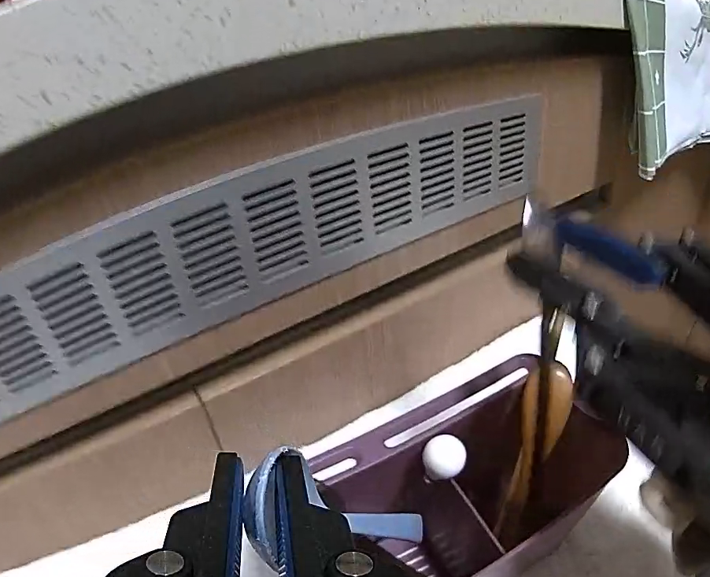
What's the z-distance of the point at 242,195 from the camera?
Answer:
229 millimetres
What's the z-distance of the point at 226,98 from the camera?
Answer:
202 millimetres
What's the z-distance of the point at 243,279 from the camera?
Answer:
253 millimetres
What's the z-distance of the point at 382,201 from the camera?
Answer:
281 millimetres
What's the z-distance of the point at 360,334 from the camera?
Answer:
330 millimetres
What's the z-distance of the point at 435,486 from the camera?
Answer:
234 millimetres
Please give distance of the point at 382,201 from the point at 226,98.
Answer:
112 millimetres
